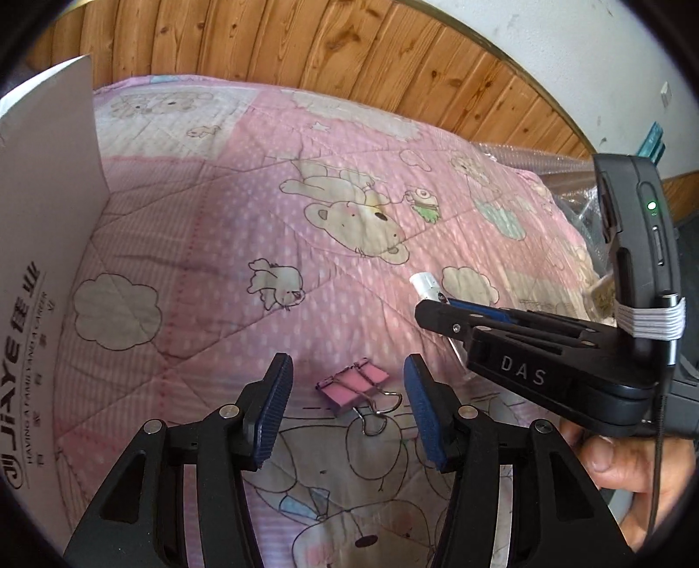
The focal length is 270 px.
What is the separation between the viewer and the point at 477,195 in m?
0.333

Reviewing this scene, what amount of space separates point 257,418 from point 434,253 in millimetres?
195

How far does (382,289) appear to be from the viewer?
0.592 ft

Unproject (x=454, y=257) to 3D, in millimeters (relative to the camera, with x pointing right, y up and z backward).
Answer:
(99, 30, -231)

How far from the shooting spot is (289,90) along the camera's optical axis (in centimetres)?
33.1

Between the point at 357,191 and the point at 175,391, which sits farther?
the point at 357,191

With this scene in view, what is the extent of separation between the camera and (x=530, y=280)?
0.873 ft

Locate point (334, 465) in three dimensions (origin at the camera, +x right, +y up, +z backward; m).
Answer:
(-0.006, -0.086, -0.113)

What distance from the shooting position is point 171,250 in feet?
0.468

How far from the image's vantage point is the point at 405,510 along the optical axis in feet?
0.351

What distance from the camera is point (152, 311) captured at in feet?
0.395

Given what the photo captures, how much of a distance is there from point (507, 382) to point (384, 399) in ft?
0.246

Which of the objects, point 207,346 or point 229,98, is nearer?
point 207,346

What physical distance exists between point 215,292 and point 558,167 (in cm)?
81.3

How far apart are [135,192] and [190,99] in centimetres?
20.8

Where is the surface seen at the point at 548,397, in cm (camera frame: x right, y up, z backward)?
(6.8, -3.6, -6.6)

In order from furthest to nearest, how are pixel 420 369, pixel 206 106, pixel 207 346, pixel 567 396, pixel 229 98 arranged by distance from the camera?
1. pixel 229 98
2. pixel 206 106
3. pixel 207 346
4. pixel 420 369
5. pixel 567 396

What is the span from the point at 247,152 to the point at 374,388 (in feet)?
0.730

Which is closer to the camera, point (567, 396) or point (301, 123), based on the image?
point (567, 396)

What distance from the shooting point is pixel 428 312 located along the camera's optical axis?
0.157 metres

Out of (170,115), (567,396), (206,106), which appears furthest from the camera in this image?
(206,106)

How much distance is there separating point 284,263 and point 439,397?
121mm

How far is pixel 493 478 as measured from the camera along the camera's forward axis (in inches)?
1.83
